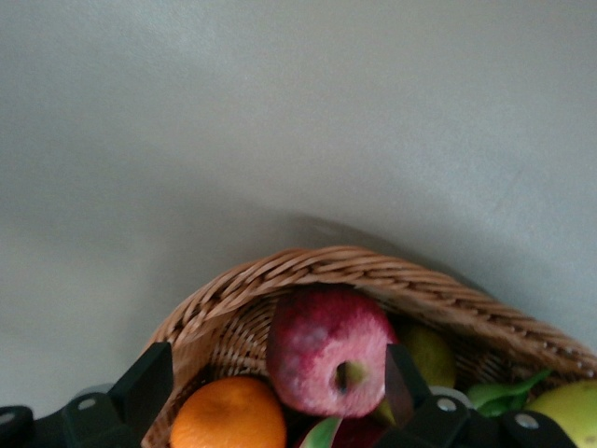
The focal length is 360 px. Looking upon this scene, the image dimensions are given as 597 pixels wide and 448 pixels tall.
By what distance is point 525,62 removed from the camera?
223 millimetres

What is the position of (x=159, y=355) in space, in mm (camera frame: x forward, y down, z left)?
(138, 49, 54)

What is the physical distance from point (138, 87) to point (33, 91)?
0.223ft

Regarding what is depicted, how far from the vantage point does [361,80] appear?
22.7 centimetres

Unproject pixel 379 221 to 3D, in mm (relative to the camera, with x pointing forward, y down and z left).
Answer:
(250, -4, -54)

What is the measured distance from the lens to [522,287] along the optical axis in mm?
262

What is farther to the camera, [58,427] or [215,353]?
[215,353]

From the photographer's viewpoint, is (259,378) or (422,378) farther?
(259,378)

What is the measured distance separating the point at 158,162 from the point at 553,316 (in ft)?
1.003

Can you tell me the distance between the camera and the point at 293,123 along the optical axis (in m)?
0.233

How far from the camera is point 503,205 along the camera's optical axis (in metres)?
0.247

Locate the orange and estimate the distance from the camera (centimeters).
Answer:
(229, 414), 21.9 centimeters

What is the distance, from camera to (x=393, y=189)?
244 mm

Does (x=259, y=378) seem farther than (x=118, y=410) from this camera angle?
Yes

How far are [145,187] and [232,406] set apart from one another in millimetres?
154

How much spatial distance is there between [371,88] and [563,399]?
21.8 centimetres

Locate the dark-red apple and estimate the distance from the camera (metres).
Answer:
(331,350), 0.179 metres

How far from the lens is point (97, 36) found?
0.725ft

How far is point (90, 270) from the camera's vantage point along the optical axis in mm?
259
